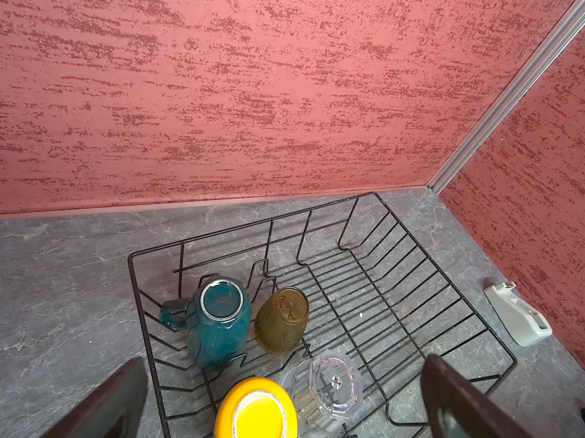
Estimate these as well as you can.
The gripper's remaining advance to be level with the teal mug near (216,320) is 15 cm.
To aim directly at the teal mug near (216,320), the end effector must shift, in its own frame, down.
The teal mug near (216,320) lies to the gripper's left.
